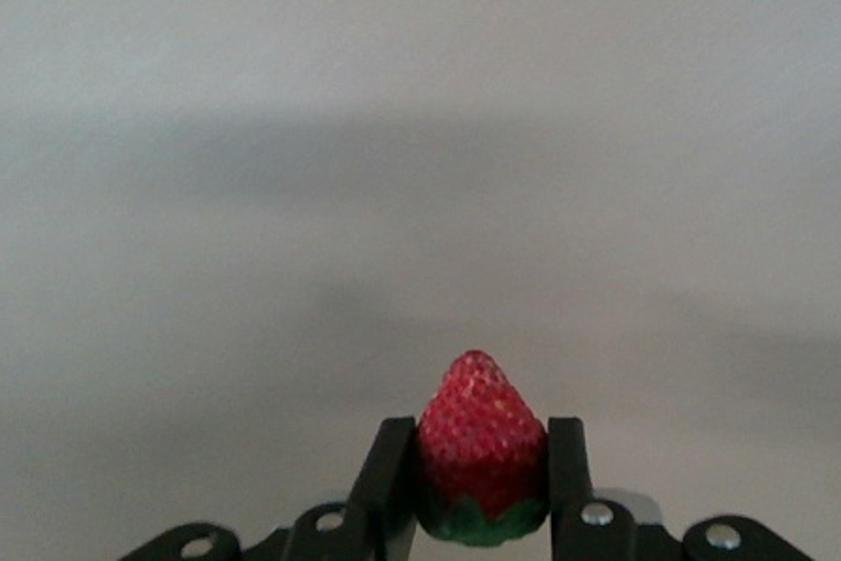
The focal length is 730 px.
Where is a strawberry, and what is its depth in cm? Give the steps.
Location: (480, 441)
Endpoints: (481, 351), (481, 546)
Apparent size = 546 − 351 = 195 px
Physical size ≈ 4.0 cm
Distance from the camera = focal length × physical size ÷ apparent size = 730 × 4.0 ÷ 195 = 15.0 cm
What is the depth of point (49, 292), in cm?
27.9
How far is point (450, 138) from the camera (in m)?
0.25
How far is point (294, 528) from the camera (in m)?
0.12
